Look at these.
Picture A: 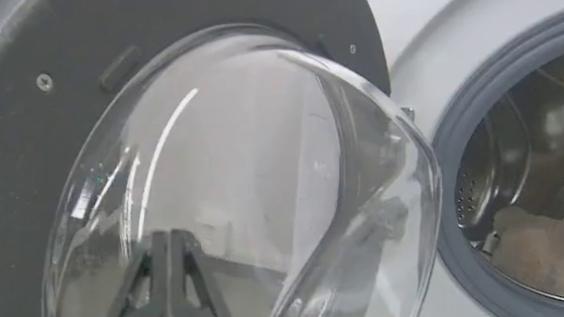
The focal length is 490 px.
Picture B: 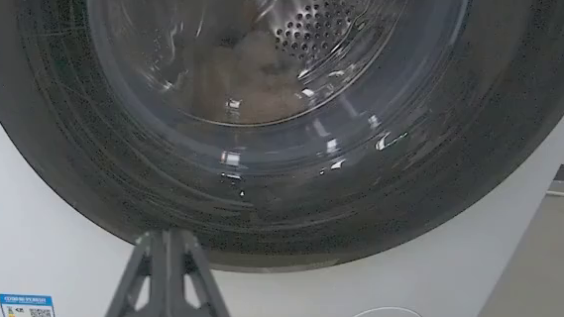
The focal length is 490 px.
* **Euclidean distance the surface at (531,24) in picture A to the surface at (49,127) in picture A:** 44.9 cm
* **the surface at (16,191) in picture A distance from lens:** 19.0 cm
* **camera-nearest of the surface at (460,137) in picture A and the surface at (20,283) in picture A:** the surface at (20,283) in picture A
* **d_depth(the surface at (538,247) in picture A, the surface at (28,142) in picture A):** 55.8 cm
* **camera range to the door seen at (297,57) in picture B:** 48.7 cm
